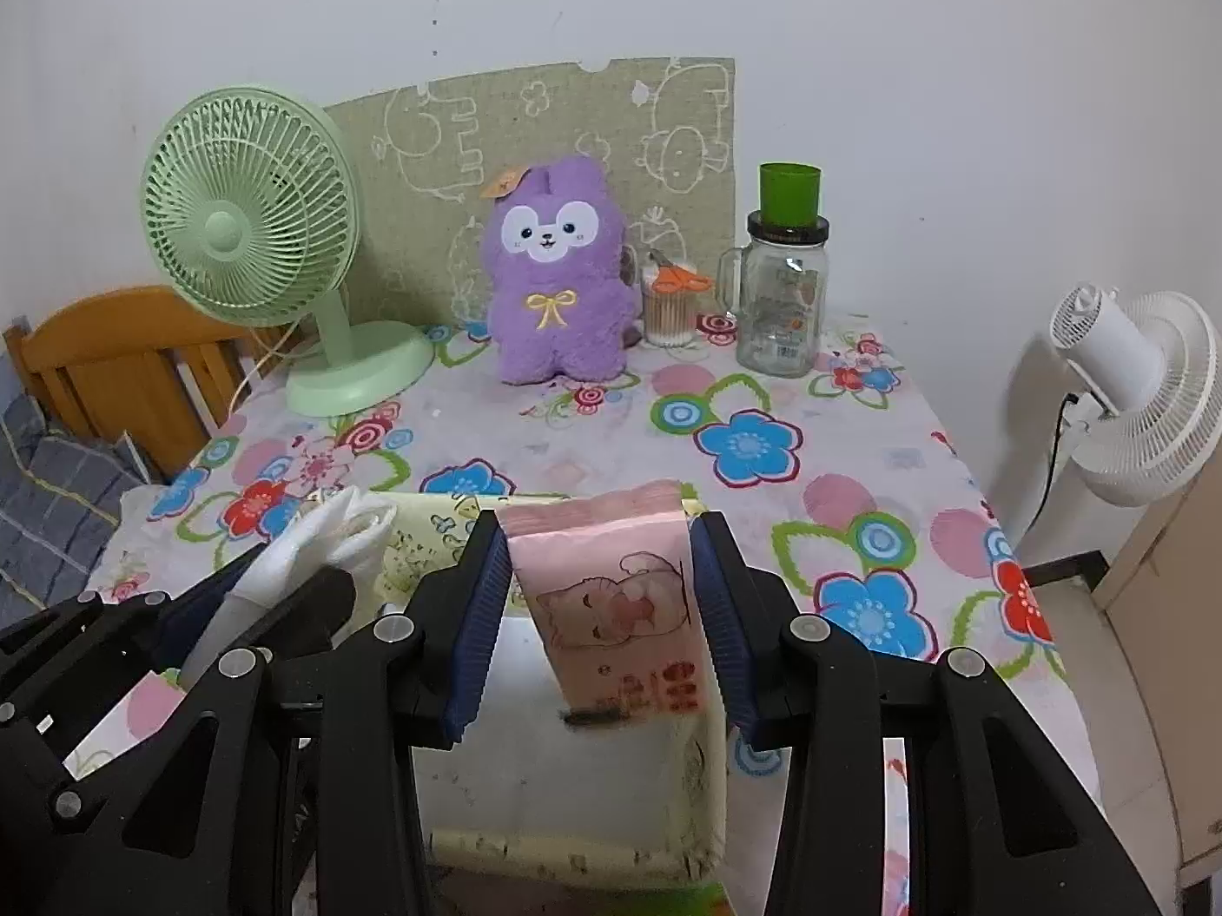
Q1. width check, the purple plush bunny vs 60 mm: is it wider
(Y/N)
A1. Y

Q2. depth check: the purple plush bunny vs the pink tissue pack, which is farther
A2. purple plush bunny

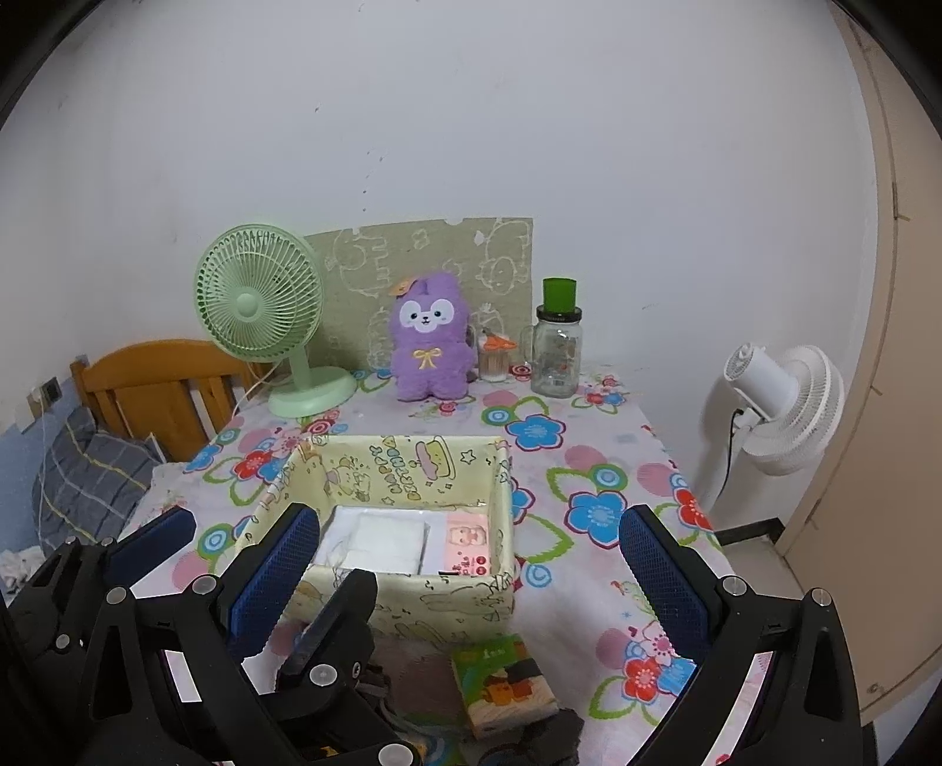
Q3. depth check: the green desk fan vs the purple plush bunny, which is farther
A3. purple plush bunny

